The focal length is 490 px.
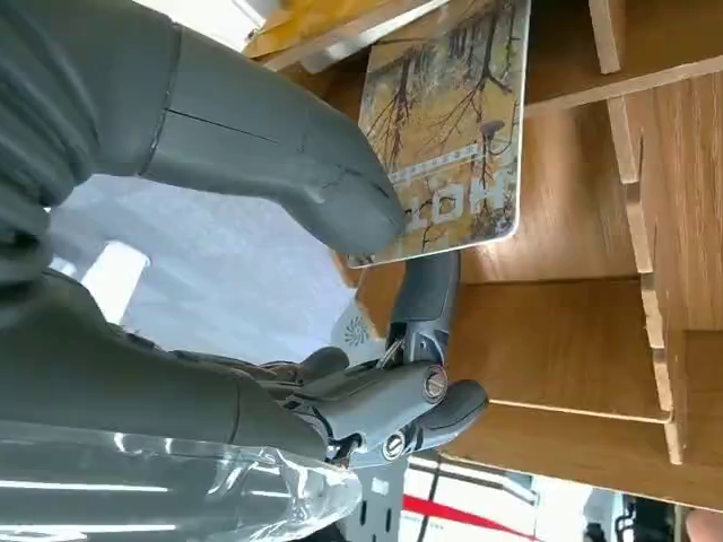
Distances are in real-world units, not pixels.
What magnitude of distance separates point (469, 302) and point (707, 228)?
9.2 cm

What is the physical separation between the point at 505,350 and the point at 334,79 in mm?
117

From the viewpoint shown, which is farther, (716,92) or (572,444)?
(572,444)

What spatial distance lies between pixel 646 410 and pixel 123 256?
10.108ft

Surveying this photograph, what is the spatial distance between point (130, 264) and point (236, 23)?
3.001 meters

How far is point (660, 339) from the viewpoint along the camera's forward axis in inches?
5.04

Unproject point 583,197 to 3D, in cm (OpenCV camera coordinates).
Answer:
(7.6, -2.5, 16.4)

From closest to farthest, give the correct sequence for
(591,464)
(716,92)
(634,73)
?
(634,73) < (716,92) < (591,464)

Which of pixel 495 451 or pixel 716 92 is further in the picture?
pixel 495 451

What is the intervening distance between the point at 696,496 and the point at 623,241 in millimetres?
85

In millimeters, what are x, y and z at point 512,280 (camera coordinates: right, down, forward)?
(63, 4, 202)

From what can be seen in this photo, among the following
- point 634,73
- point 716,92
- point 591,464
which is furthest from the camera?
point 591,464

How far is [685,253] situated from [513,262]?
0.199 ft

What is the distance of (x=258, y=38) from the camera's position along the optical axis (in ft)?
0.490

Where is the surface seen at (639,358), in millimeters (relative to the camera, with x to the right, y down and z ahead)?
(92, 29, 155)

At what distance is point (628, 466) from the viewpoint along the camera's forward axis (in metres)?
0.162

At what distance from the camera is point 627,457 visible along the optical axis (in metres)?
0.164

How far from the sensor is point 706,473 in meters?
0.148

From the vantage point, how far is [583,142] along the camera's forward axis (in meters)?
0.153

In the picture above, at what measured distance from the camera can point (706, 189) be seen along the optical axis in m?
0.142

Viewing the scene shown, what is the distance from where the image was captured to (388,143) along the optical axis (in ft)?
0.425

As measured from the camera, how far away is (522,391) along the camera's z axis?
17.2 centimetres
